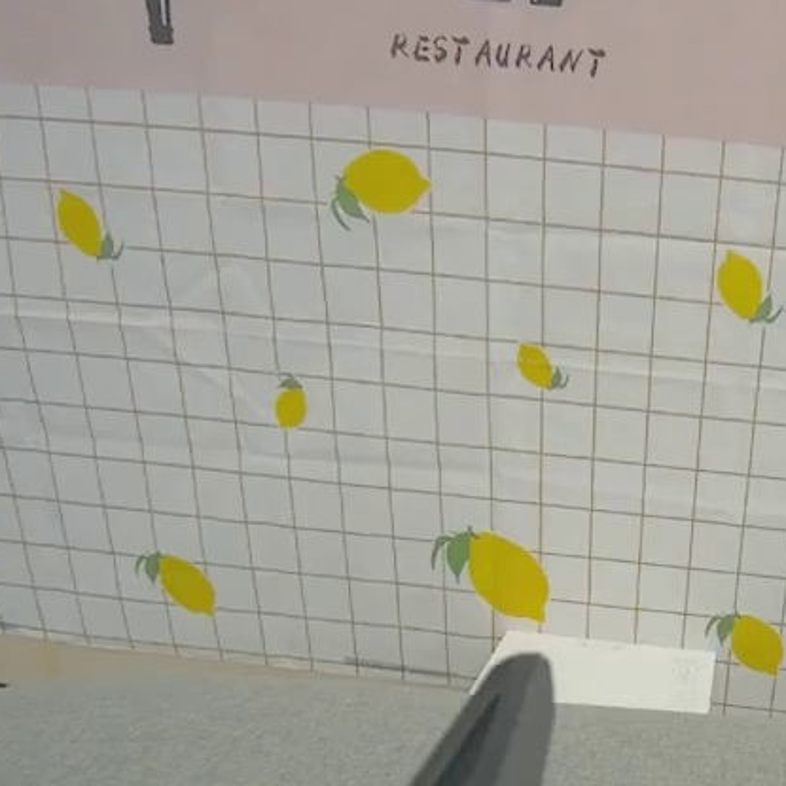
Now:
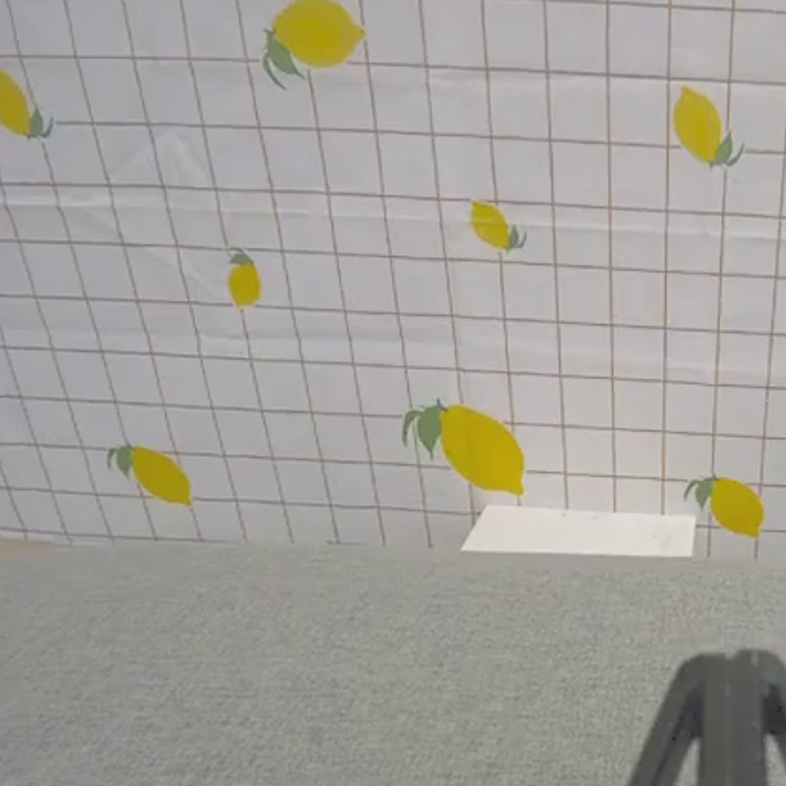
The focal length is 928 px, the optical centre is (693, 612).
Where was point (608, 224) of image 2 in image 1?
[649, 370]
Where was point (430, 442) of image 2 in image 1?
[458, 566]
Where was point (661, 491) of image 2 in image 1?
[683, 625]
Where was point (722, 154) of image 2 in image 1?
[762, 312]
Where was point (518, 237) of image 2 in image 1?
[560, 378]
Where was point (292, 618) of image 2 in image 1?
[328, 770]
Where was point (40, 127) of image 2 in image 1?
[110, 250]
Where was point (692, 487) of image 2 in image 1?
[713, 623]
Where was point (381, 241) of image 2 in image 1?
[428, 375]
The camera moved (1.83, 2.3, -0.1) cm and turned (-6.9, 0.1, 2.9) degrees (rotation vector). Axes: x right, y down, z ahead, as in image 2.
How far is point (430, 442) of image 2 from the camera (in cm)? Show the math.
Match in image 1: (458, 566)
Lens distortion: small
Without the rotation = (458, 566) rotated by (6.9, -0.1, -2.9) degrees = (448, 465)
Disparity in y = 465 − 442 = 23 px
Pixels from centre = 465 − 612 = -147 px
Depth = (focal length × move down − pixels from centre × move ahead) / disparity = (928 × 2.3 − (-147) × (-0.1)) / 23 = (2134.4 − 14.7) / 23 = 2119.7 / 23 = 92.2 cm
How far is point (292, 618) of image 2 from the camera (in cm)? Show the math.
Match in image 1: (328, 770)
Lens distortion: small
Without the rotation = (328, 770) rotated by (6.9, -0.1, -2.9) degrees = (337, 675)
Disparity in y = 675 − 618 = 57 px
Pixels from centre = 675 − 612 = 63 px
Depth = (focal length × move down − pixels from centre × move ahead) / disparity = (928 × 2.3 − 63 × (-0.1)) / 57 = (2134.4 − (-6.3)) / 57 = 2140.7 / 57 = 37.6 cm
